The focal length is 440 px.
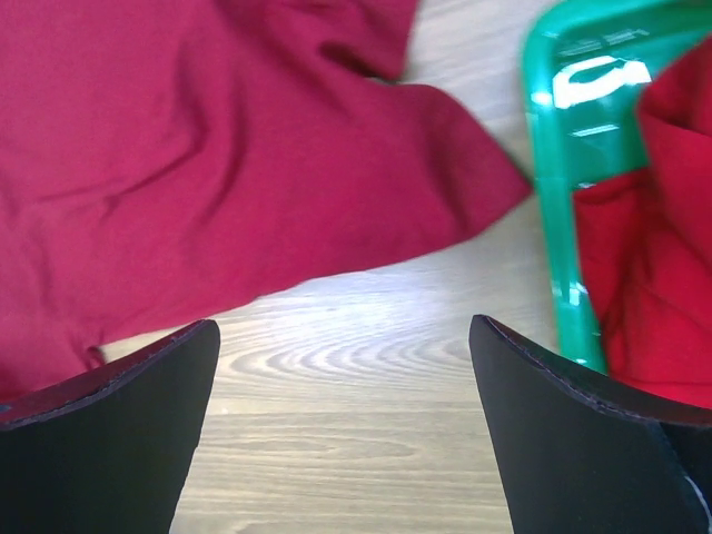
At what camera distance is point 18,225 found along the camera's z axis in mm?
381

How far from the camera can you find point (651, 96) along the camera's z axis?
183mm

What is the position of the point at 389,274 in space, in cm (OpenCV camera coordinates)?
(2.0, 0.2, 27.7)

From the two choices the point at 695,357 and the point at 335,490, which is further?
the point at 335,490

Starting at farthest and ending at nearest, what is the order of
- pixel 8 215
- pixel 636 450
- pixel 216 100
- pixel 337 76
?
pixel 8 215 → pixel 216 100 → pixel 337 76 → pixel 636 450

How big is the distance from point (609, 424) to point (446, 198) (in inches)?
7.42

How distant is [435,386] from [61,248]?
0.328 metres

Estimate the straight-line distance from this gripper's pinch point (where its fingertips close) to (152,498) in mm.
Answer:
72

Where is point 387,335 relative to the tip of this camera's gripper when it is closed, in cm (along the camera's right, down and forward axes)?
(2.5, 2.4, 14.0)

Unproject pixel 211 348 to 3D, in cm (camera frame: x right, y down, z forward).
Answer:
(-4.7, 2.5, 14.2)

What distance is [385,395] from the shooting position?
0.302 m

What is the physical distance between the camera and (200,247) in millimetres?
319

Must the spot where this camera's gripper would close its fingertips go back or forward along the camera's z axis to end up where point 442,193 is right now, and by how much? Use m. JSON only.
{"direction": "forward", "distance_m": 0.094}

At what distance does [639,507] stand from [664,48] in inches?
8.09

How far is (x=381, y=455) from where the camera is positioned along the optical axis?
318mm

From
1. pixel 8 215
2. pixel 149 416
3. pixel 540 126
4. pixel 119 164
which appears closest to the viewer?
pixel 149 416

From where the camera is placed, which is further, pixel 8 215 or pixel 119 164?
pixel 8 215

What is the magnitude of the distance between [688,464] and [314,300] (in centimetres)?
25.9

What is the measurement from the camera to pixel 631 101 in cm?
20.1

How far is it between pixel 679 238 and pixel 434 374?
0.156m

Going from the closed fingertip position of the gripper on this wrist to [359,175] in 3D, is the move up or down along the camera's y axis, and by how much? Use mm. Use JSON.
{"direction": "up", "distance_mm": 76}

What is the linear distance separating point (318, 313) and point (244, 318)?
63 millimetres

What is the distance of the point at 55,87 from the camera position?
0.325 metres

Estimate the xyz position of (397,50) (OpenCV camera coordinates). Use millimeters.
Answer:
(21, -119, 237)

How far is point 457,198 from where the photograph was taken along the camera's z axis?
245 millimetres

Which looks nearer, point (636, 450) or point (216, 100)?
point (636, 450)

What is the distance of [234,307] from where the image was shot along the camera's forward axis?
326mm
